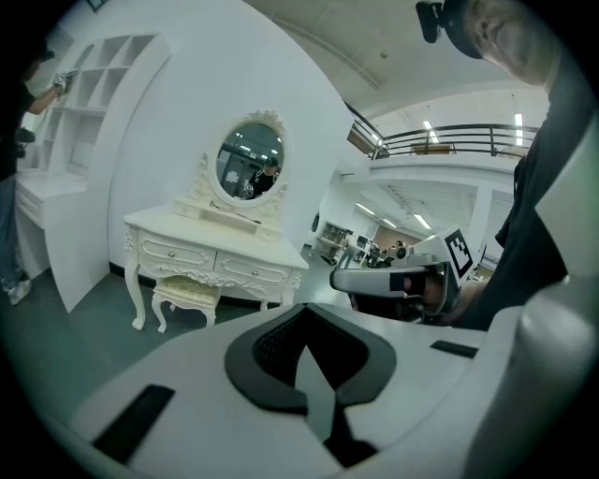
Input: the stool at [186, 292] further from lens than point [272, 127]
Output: no
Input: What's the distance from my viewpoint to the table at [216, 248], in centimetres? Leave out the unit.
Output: 59.7
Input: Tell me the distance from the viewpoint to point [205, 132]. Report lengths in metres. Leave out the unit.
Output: 0.692
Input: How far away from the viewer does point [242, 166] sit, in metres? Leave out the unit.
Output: 0.885
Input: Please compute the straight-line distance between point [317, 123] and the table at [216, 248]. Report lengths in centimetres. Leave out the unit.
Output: 112.9
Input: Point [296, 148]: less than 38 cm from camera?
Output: no
